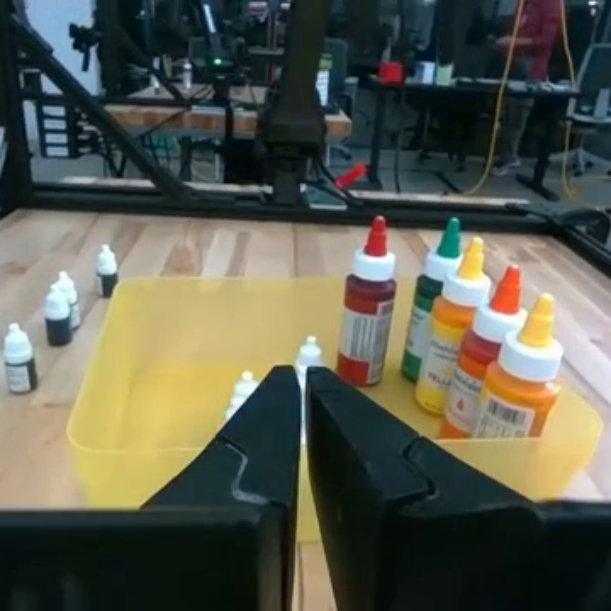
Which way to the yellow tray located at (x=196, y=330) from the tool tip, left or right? Left.
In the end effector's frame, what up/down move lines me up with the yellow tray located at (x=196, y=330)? Down 10.7 cm.
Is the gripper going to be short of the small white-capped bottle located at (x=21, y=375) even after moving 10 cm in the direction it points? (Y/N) Y.
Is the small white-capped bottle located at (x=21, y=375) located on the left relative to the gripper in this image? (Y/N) Y.
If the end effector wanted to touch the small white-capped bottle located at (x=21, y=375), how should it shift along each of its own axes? Left 17.0 cm, down 12.1 cm, forward 23.4 cm.
